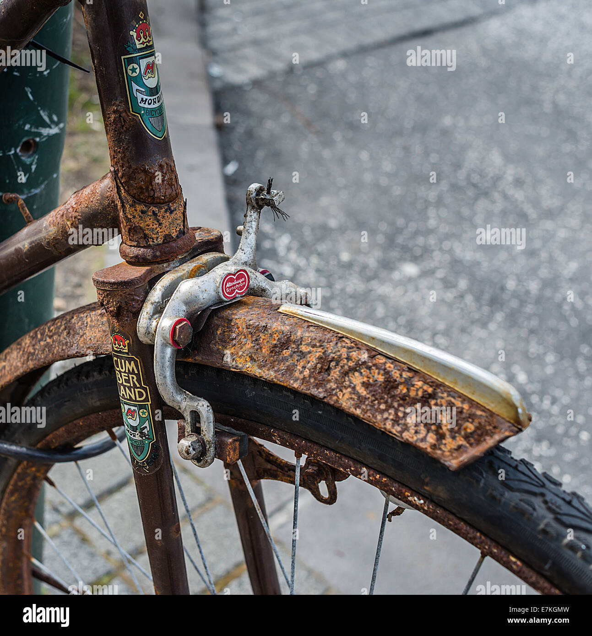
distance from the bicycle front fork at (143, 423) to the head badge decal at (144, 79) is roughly 18 centimetres
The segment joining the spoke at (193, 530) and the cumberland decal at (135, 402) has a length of 12 centimetres.
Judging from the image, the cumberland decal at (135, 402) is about 8 centimetres long.
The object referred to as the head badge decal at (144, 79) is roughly 6 centimetres long.
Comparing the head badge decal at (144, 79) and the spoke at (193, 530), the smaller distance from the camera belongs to the head badge decal.
